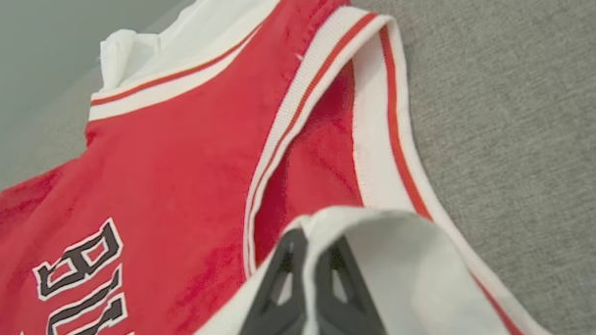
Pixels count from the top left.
1. How far off is the garment at x=138, y=183 from whoever took this picture?
A: 23.2 centimetres B: 6.0 centimetres C: 14.8 centimetres D: 9.4 centimetres
A: 23.2 centimetres
2. Does the spot at x=438, y=217 or the spot at x=185, y=292 sit farther from the camera?
A: the spot at x=438, y=217 B: the spot at x=185, y=292
B: the spot at x=185, y=292
3. is the spot at x=94, y=158 nearer to camera compared to the spot at x=495, y=35
A: Yes B: No
B: No
4. How far back from the lens is the spot at x=20, y=149?
A: 116.4 centimetres B: 40.2 centimetres C: 57.3 centimetres D: 81.6 centimetres
B: 40.2 centimetres
5. Distance of the spot at x=530, y=186 from camera < 30 centimetres?
A: No B: Yes
B: Yes
